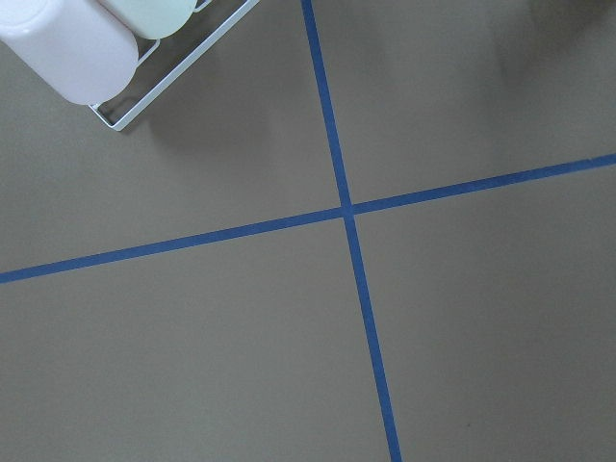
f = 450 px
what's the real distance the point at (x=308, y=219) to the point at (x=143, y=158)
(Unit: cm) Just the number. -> 17.2
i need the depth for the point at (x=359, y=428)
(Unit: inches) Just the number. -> 16.7
